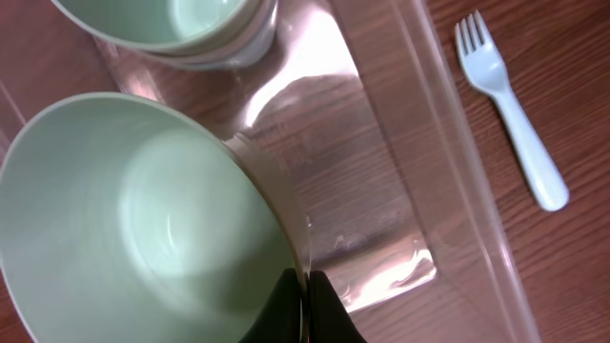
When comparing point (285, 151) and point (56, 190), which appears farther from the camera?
point (285, 151)

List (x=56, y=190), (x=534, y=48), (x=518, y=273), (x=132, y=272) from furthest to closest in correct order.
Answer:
(x=518, y=273) > (x=534, y=48) > (x=132, y=272) > (x=56, y=190)

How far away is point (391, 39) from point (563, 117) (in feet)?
0.46

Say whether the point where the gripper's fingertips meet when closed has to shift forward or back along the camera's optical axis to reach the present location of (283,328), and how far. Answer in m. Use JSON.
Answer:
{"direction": "back", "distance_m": 0.035}

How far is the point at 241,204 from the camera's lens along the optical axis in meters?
0.14

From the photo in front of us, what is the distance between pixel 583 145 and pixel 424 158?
0.12 meters

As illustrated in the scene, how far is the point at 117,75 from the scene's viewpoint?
219 millimetres

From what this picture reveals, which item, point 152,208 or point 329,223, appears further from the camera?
point 329,223

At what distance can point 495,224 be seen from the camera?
0.788 feet

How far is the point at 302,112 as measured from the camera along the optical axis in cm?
22.3

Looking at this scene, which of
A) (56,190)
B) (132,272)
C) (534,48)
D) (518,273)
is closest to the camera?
(56,190)

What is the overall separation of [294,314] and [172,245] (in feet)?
0.34

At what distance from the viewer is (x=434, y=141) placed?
0.23 meters

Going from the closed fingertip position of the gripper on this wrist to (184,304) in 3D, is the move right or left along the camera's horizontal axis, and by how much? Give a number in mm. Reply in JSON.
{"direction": "left", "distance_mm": 59}

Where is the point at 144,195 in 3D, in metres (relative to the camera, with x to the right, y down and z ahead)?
(-0.077, 0.011, 0.147)

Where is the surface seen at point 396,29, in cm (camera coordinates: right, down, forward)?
(6.2, -9.9, 21.3)

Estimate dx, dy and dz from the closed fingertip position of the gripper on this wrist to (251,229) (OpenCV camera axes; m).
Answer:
(-0.025, -0.007, 0.050)

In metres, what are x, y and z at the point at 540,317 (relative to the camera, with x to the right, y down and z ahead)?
(0.196, 0.121, 0.256)

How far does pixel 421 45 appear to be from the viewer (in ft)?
0.70

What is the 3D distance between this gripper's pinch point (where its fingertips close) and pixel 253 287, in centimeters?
5.8

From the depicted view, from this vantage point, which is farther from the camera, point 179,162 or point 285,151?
point 285,151

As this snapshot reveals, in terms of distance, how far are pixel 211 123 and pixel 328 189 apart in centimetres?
9.9

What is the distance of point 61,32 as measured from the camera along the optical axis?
21.3 centimetres

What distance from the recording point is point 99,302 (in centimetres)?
13.5

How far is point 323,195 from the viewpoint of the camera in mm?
235

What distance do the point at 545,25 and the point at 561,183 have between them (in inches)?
4.48

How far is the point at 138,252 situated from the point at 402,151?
18.1 centimetres
